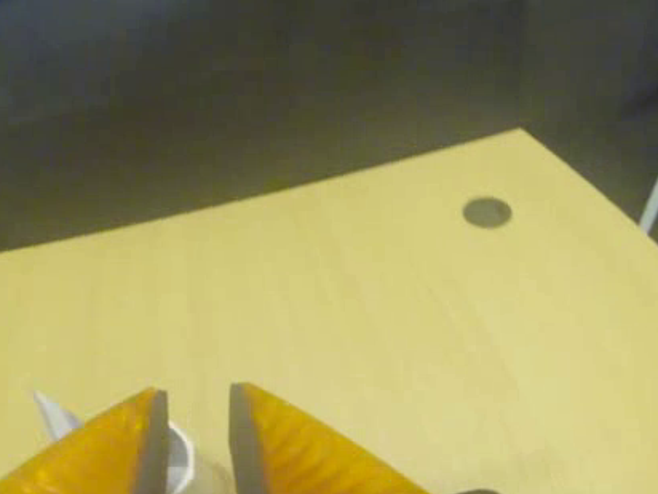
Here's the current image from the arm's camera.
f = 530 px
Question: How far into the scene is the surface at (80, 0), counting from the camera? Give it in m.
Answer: 0.438 meters

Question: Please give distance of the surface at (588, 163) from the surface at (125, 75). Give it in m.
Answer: 0.657 meters

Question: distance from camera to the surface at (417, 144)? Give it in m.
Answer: 0.657 meters

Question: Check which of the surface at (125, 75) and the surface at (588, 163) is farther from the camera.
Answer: the surface at (588, 163)

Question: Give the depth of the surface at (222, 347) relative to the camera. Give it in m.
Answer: 0.448 meters

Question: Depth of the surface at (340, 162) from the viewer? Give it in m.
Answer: 0.648 meters

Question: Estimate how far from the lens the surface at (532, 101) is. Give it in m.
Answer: 0.648 meters

